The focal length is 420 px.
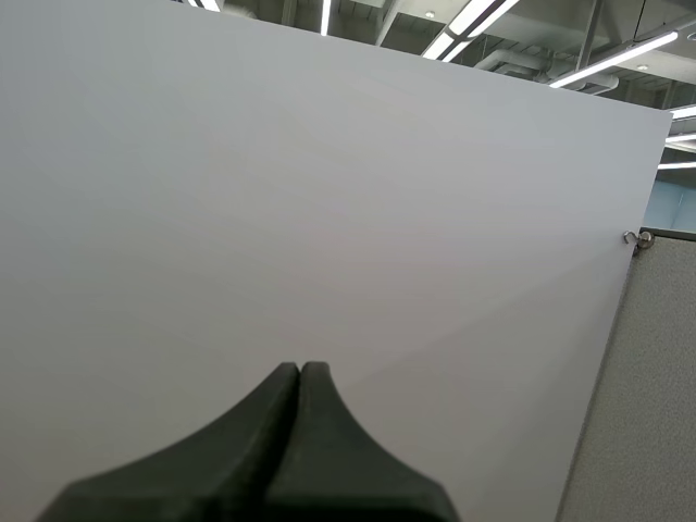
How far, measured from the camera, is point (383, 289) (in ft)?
1.687

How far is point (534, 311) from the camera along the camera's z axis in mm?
542

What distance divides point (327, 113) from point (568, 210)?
318mm

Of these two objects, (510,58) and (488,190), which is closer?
(488,190)

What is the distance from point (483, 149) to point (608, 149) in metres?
0.164

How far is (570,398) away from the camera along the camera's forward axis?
0.572 m

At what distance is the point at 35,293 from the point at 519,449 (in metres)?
0.644

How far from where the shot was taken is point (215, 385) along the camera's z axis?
521 millimetres

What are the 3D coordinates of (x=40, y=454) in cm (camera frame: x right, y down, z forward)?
(-38.7, 23.6, 52.1)

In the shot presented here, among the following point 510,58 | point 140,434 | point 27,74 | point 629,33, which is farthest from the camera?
point 510,58

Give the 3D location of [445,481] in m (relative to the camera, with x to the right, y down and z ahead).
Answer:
(0.130, 0.297, 0.575)

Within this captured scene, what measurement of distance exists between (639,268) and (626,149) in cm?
15.9

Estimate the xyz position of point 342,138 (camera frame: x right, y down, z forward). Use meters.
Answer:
(-0.010, -0.142, 0.473)

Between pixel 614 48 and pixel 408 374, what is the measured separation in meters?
3.875

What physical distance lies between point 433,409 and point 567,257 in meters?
0.261

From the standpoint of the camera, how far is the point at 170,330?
502mm

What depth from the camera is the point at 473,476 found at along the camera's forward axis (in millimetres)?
577

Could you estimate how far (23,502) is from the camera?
0.533 meters

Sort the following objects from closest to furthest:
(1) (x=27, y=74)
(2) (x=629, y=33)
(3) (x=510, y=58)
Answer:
(1) (x=27, y=74) → (2) (x=629, y=33) → (3) (x=510, y=58)

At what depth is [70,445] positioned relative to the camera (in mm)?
522

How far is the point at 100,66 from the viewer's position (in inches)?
17.24

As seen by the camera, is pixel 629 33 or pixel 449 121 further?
pixel 629 33

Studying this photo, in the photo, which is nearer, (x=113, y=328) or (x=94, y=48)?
(x=94, y=48)
